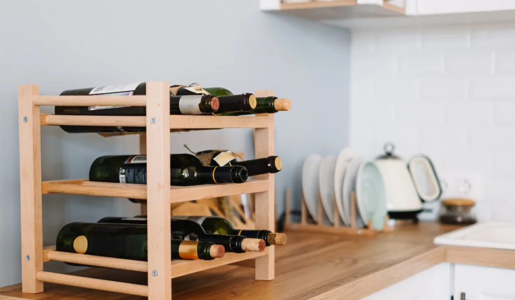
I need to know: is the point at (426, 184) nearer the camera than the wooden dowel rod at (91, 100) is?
no
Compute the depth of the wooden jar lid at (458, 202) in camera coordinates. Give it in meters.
2.86 m
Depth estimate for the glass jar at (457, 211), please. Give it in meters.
2.87 m
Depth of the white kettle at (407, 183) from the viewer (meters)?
2.87 m
